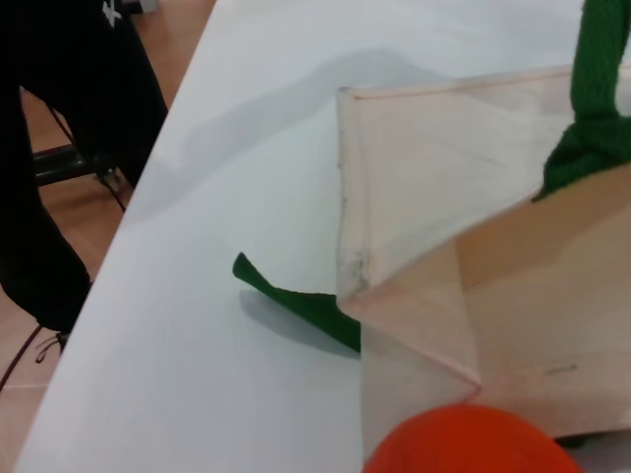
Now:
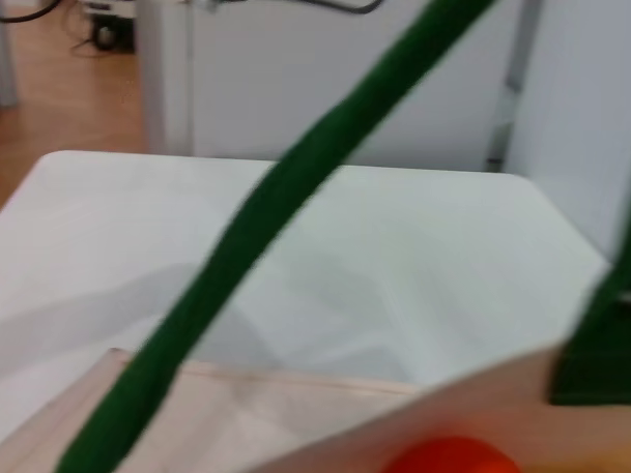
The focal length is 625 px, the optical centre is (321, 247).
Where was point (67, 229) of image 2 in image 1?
[264, 50]
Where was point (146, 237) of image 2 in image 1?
[341, 43]
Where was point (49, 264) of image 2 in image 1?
[258, 79]
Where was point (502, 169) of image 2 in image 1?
out of view
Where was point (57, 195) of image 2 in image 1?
[244, 25]
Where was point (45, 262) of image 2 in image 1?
[253, 78]
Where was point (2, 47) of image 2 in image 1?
out of view
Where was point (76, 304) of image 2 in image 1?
[294, 106]
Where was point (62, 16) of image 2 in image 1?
out of view
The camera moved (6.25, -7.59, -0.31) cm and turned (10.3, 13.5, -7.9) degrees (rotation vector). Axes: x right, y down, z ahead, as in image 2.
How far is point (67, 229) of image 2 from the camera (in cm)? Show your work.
Match in image 1: (264, 50)
Lens distortion: small
Without the rotation = (264, 50) rotated by (-10.3, -13.5, 7.9) degrees = (136, 146)
Shift in y = 146 - 229 = -83 px
Pixels from centre = 146 - 247 = -101 px
Depth = (focal length × move down - pixels from centre × move ahead) / shift = (625 × (-7.59) - (-101) × (-0.31)) / (-83) = (-4743.75 - 31.31) / (-83) = -4775.06 / (-83) = 57.5 cm
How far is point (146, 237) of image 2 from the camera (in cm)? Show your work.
Match in image 1: (341, 43)
Lens distortion: small
Without the rotation = (341, 43) rotated by (-10.3, -13.5, 7.9) degrees = (214, 154)
Shift in y = 154 - 237 = -83 px
Pixels from centre = 154 - 247 = -93 px
Depth = (focal length × move down - pixels from centre × move ahead) / shift = (625 × (-7.59) - (-93) × (-0.31)) / (-83) = (-4743.75 - 28.83) / (-83) = -4772.58 / (-83) = 57.5 cm
